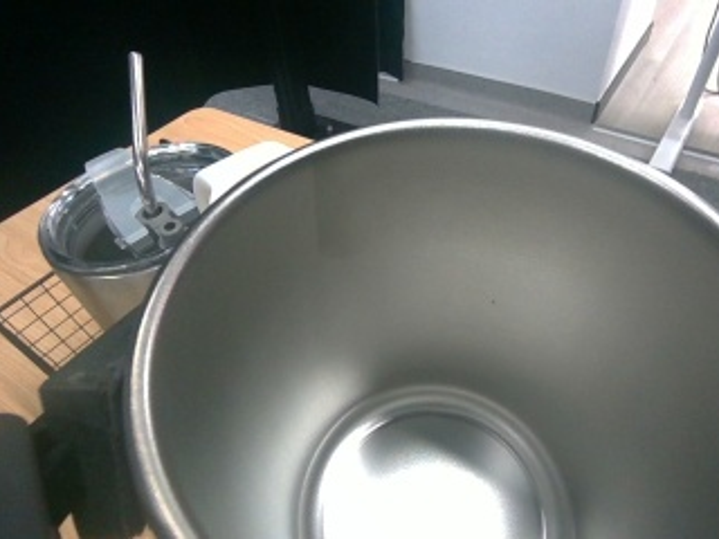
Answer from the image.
Question: Work out whether the spot at pixel (526, 474) or the spot at pixel (639, 126) is the more distant one. Return JSON.
Answer: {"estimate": "spot at pixel (639, 126)"}

Question: From the viewpoint of this shot, is the spot at pixel (347, 486) under 20 cm away? Return JSON.
Answer: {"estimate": true}

Question: what's the gap in depth from the spot at pixel (437, 367) to the spot at pixel (48, 64)
Answer in centimeters. Roughly is fine. Return JSON.
Answer: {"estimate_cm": 82}

Question: How far does the spot at pixel (684, 382) lie from the point of view of this shot in centimeters? Roughly is fine. Return JSON.
Answer: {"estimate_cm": 8}

Question: Given 18 cm, is the spot at pixel (450, 385) nearer the camera than that? Return JSON.
Answer: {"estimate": true}

Question: Tell me the distance between the spot at pixel (639, 126) and the spot at pixel (437, 367). Answer in centimeters. Roughly is fine. Return JSON.
Answer: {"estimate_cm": 186}

Question: what's the real distance the spot at pixel (347, 486) to the spot at pixel (450, 385)
Answer in centimeters. Roughly is fine. Return JSON.
Answer: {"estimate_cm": 3}

